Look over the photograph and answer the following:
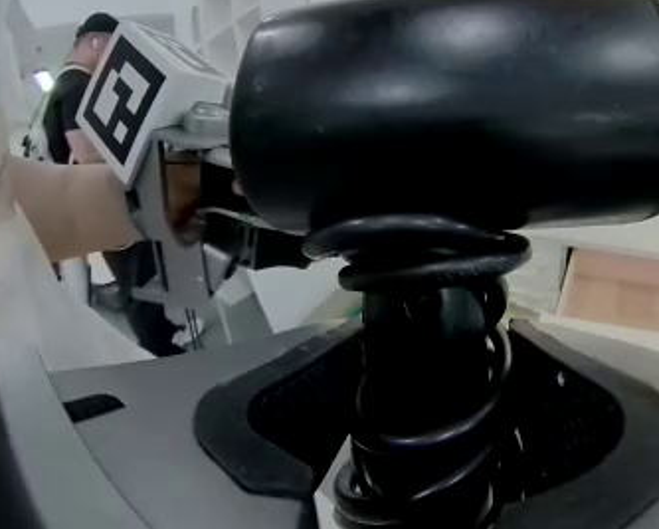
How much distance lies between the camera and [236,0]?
1213mm

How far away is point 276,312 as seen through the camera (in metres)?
1.598

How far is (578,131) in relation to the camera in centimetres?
4.9

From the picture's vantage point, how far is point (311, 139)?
0.076 m

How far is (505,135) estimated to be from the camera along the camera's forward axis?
5.7 cm

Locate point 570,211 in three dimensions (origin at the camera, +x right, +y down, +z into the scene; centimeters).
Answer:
(6.8, -1.2, 6.7)

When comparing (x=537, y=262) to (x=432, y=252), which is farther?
(x=537, y=262)

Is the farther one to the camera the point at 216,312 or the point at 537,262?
the point at 216,312

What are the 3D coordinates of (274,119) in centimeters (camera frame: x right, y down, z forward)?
(-1.7, -3.8, 7.7)

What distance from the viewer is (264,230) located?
0.222 m

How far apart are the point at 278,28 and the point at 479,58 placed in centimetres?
5.9

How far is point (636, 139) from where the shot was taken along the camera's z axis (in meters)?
0.043

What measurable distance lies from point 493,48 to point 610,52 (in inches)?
1.22

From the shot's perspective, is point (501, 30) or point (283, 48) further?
point (283, 48)

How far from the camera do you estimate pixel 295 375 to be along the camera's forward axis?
84 mm

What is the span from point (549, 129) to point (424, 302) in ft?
0.199

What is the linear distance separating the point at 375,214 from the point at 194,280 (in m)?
0.154

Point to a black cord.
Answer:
[434, 266]
